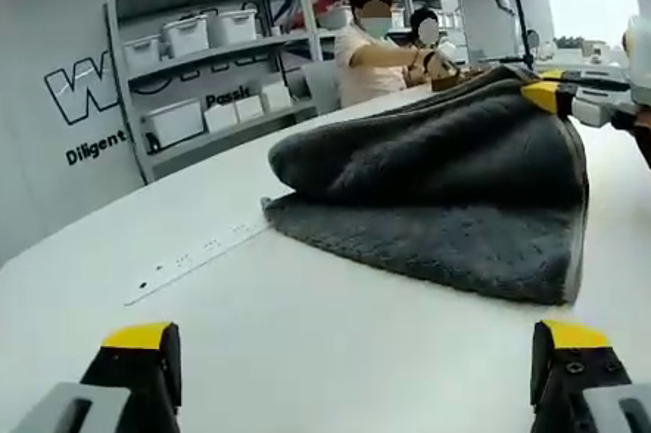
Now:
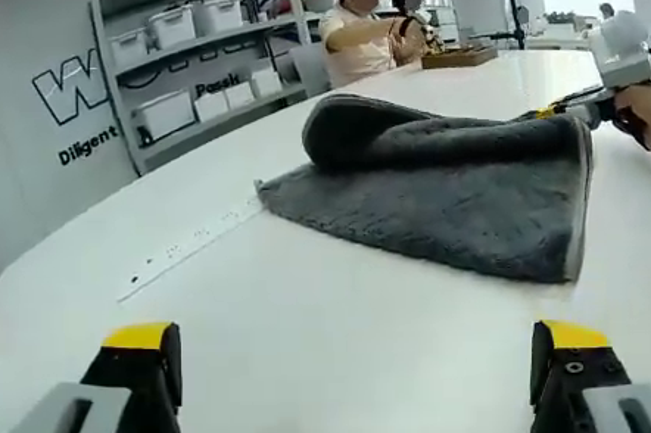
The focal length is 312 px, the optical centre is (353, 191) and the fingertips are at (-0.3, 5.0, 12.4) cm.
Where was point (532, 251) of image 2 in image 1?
[533, 274]
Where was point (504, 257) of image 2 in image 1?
[506, 279]
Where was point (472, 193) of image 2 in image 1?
[475, 219]
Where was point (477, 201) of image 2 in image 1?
[481, 226]
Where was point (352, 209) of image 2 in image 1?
[358, 231]
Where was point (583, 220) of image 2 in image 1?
[582, 244]
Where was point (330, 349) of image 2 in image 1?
[335, 363]
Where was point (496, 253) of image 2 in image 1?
[498, 276]
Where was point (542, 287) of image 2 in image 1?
[542, 308]
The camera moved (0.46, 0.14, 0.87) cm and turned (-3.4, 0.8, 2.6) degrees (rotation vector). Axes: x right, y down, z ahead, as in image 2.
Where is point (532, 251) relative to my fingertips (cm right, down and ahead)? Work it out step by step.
Match in image 1: (533, 274)
Lens distortion: too large to triangulate
Estimated depth ≈ 18.0 cm
Right of the camera ≈ 11.9 cm
Down from the camera ≈ 4.0 cm
Offset = (right, down, depth) - fingertips = (11.9, 4.0, 18.0) - (-0.3, 5.0, 12.4) = (12.2, -1.0, 5.6) cm
Between the fingers? no
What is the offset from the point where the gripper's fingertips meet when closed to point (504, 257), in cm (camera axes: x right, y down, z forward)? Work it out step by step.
Match in image 1: (506, 279)
Lens distortion: too large to triangulate
Estimated depth ≈ 18.7 cm
Right of the camera ≈ 10.1 cm
Down from the camera ≈ 4.4 cm
Offset = (right, down, depth) - fingertips = (10.1, 4.4, 18.7) - (-0.3, 5.0, 12.4) = (10.4, -0.6, 6.3) cm
Between the fingers? no
